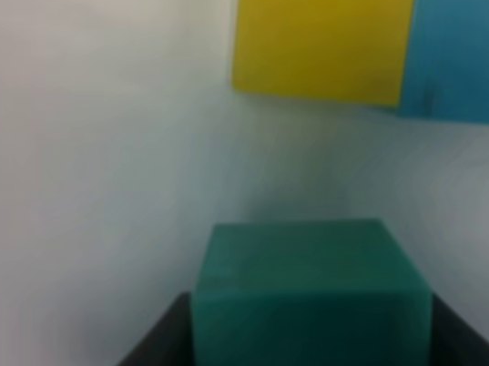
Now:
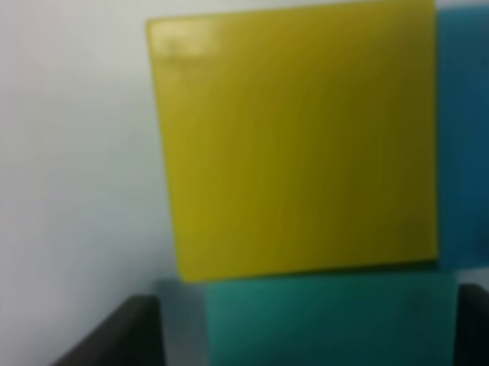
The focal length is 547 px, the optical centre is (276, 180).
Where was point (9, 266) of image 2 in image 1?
[54, 151]
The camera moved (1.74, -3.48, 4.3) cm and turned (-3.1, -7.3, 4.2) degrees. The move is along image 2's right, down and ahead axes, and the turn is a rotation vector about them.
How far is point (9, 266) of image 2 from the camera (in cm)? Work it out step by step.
In image 1: (54, 151)
Lens distortion: small
With the camera's turn undone = (54, 151) rotated by (3.1, 7.3, -4.2) degrees = (128, 136)
Shift in y = 136 - 266 = -130 px
Pixels from centre = 136 - 180 = -44 px
Depth = (focal length · move down - pixels from centre · move ahead) / shift = (547 · (-3.48) - (-44) · 4.3) / (-130) = (-1903.56 - (-189.2)) / (-130) = -1714.36 / (-130) = 13.2 cm
